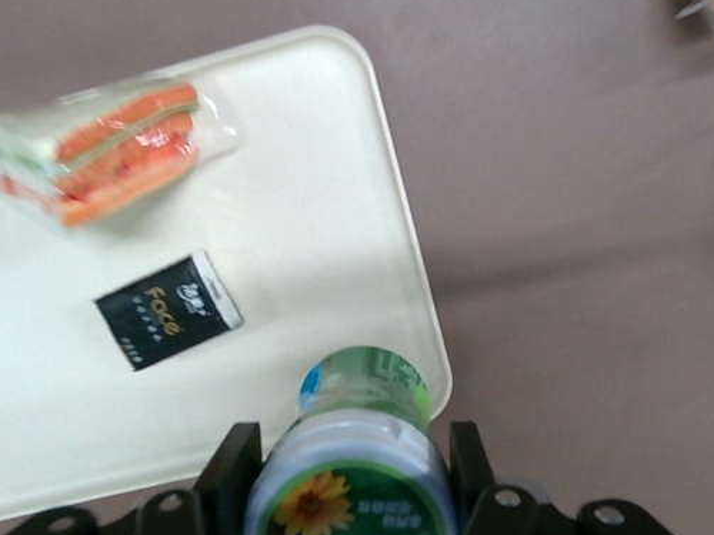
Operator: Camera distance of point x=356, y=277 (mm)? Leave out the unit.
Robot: 368
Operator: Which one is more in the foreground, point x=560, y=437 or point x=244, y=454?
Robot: point x=244, y=454
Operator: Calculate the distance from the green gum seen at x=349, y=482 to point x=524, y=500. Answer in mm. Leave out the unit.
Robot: 49
